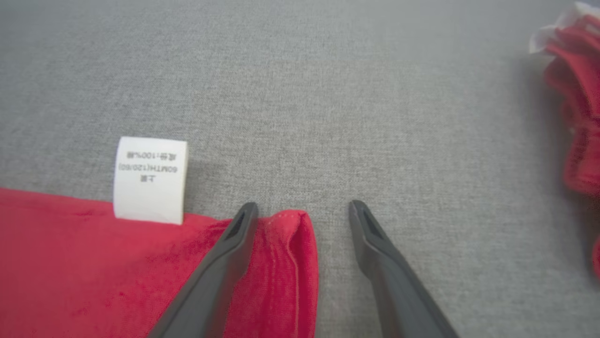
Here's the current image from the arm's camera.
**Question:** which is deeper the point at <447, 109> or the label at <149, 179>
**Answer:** The point at <447, 109>.

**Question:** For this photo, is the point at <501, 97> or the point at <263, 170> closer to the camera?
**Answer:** The point at <263, 170>.

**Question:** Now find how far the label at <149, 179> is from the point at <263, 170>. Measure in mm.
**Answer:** About 44 mm.

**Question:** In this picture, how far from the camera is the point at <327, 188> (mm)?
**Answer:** About 102 mm.

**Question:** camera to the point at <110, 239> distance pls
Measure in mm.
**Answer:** About 89 mm.

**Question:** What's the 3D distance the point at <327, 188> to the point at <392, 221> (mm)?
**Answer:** About 30 mm.

